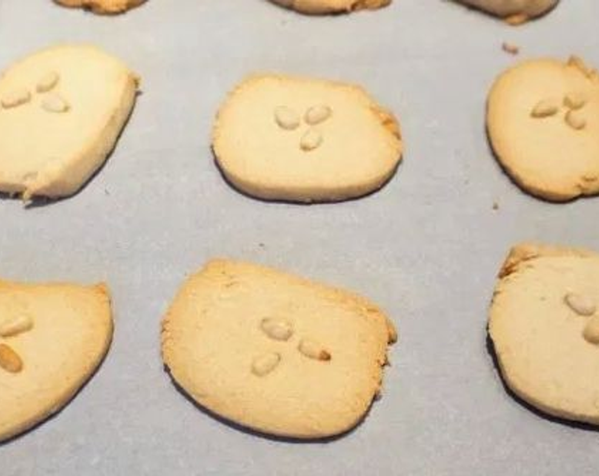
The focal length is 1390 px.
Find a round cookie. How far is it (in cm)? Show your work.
Pixel: (275, 349)
Endpoints: (165, 319), (381, 378)
Span in the image = sqrt((381 - 165)**2 + (378 - 319)**2) = 224 px
True span ~ 6.3 cm
Distance from the camera = focal length * true span / span in the image = 1390 * 6.3 / 224 = 39.1 cm
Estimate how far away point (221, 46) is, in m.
0.467
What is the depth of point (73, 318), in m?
0.397
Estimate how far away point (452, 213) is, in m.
0.422
